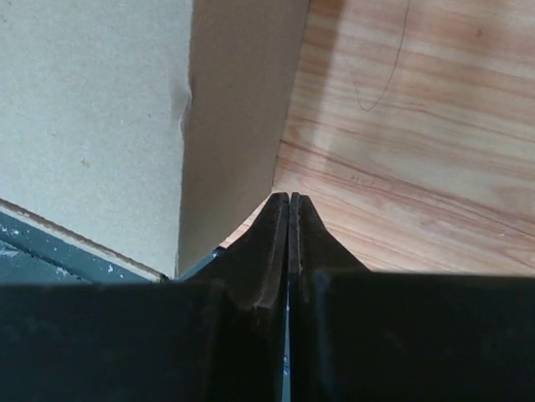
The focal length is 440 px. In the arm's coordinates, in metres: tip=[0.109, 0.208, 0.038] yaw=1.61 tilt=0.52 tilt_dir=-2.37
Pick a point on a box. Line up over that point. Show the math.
Box: pixel (43, 43)
Going straight down, the gripper lands at: (300, 164)
Offset right in the image ≈ -0.045 m
Offset up in the image ≈ 0.060 m
Image right, in the arm's axes = (cos(yaw), sin(yaw)) = (cos(1.61), sin(1.61)) = (-0.039, 0.999)
Image up, in the arm's axes = (-sin(yaw), cos(yaw)) = (-0.999, -0.039)
Move = offset right * image right + offset up * image up = -0.045 * (-0.039, 0.999) + 0.060 * (-0.999, -0.039) = (-0.058, -0.047) m
New position = tip + move = (0.109, 0.208) + (-0.058, -0.047) = (0.051, 0.161) m
Length of the move = sqrt((-0.058)^2 + (-0.047)^2) = 0.075 m
Lined up already (within 0.02 m)? 0.075 >= 0.02, so no
